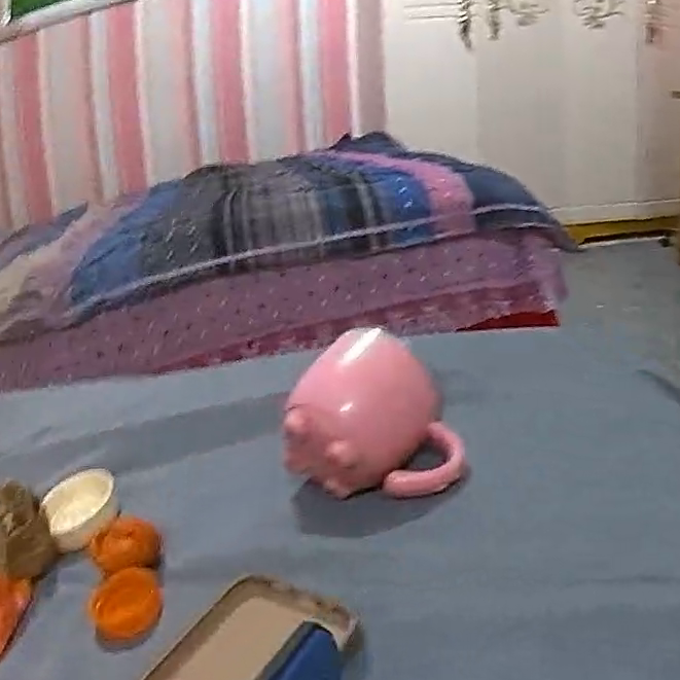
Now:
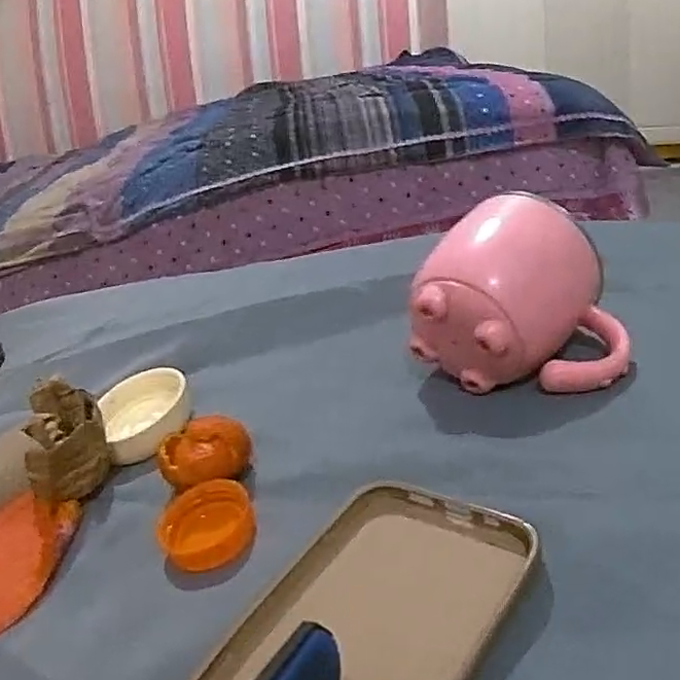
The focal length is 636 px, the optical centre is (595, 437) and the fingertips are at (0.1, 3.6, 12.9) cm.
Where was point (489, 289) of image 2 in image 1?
[339, 415]
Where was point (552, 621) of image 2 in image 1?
out of view
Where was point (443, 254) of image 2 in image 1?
[308, 382]
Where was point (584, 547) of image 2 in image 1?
[399, 627]
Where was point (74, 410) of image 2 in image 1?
[25, 507]
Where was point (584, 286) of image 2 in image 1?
[421, 408]
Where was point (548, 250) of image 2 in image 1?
[388, 380]
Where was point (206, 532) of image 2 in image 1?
[125, 608]
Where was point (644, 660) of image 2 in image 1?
out of view
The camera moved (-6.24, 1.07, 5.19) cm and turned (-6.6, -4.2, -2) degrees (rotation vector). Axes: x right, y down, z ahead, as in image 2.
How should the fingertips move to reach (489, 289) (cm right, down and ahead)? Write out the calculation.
Match in image 1: (339, 415)
Lens distortion: too large to triangulate
Depth ~ 25.4 cm
Right of the camera ~ -4.4 cm
Down from the camera ~ -6.1 cm
From the fingertips = (right, down, depth) - fingertips = (-4.4, -6.1, 25.4) - (0.1, 3.6, 12.9) = (-4.5, -9.7, 12.5) cm
Between the fingers? no
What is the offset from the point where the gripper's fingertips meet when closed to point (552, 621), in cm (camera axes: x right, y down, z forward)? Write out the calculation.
Match in image 1: out of view, so can't triangulate
Depth ~ 18.6 cm
Right of the camera ~ -1.3 cm
Down from the camera ~ 5.6 cm
From the fingertips = (right, down, depth) - fingertips = (-1.3, 5.6, 18.6) - (0.1, 3.6, 12.9) = (-1.4, 2.0, 5.7) cm
Between the fingers? no
